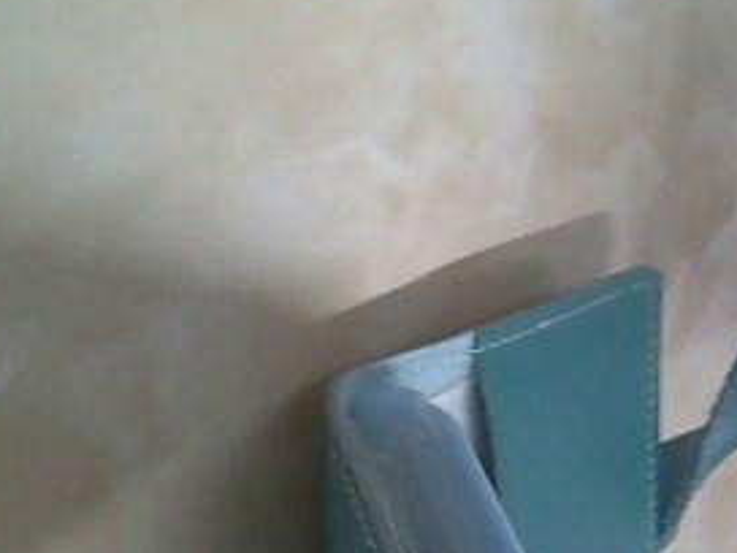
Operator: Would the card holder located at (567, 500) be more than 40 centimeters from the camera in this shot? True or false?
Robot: False
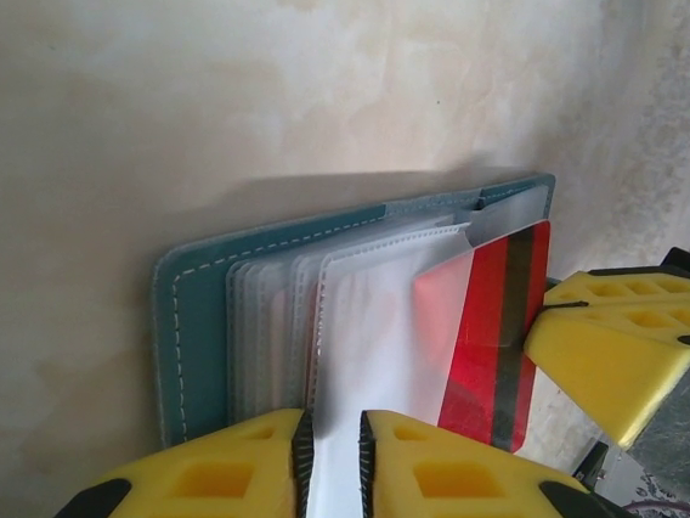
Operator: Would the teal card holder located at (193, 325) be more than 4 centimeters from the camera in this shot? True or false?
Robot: True
